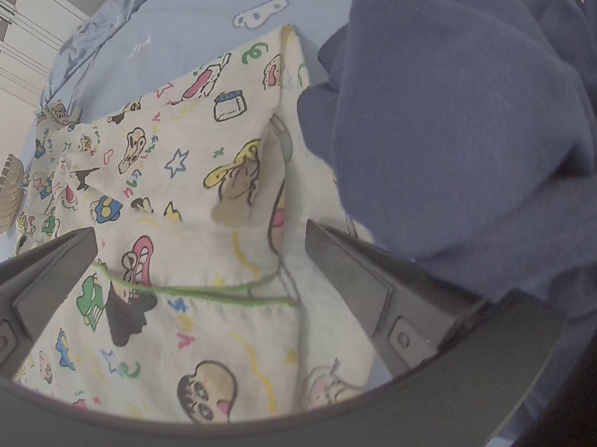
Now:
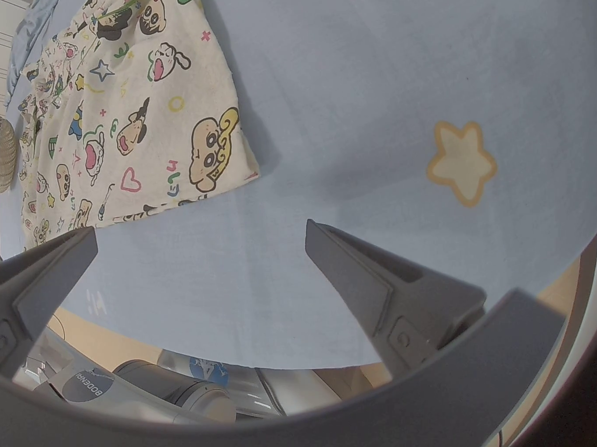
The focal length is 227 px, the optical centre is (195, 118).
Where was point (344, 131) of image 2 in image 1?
out of view
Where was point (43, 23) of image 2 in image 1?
[86, 56]
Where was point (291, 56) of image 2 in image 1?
out of view
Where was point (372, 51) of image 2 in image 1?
out of view
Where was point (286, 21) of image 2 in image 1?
out of view
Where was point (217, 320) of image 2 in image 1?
out of view
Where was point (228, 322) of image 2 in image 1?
out of view
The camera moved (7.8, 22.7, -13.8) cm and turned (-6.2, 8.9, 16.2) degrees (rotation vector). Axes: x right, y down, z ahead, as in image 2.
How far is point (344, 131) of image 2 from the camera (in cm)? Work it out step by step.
Same point in image 1: out of view, so can't triangulate
Depth ~ 9.8 cm
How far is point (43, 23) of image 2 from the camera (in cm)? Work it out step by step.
Same point in image 1: (86, 56)
Lens distortion: too large to triangulate
Depth ~ 75.8 cm
